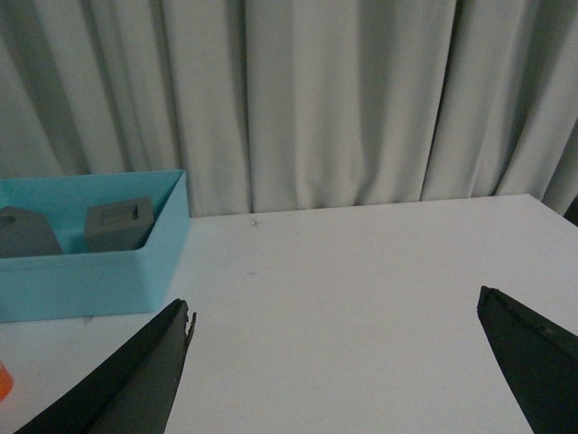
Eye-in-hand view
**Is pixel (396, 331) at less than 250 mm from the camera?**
no

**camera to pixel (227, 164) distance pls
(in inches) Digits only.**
24.4

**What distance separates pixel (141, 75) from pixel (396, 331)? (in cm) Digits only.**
49.2

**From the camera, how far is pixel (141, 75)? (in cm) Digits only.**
51.7

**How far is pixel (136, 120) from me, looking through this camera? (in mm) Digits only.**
559

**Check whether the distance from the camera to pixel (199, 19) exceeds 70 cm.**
no

